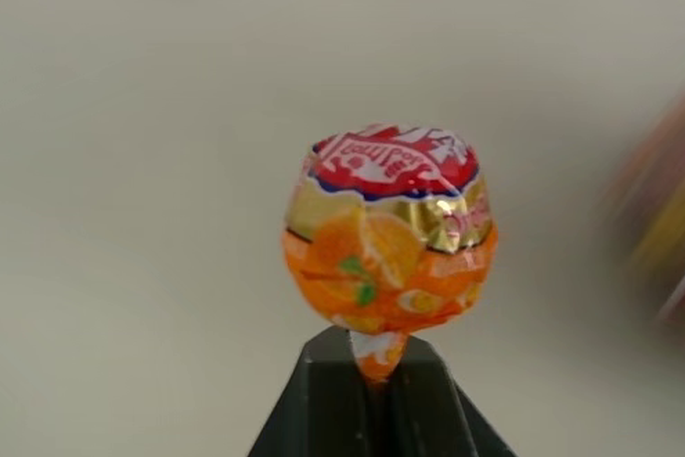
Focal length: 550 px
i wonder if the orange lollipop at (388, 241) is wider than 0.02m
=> yes
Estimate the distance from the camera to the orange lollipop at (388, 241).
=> Approximately 0.07m.
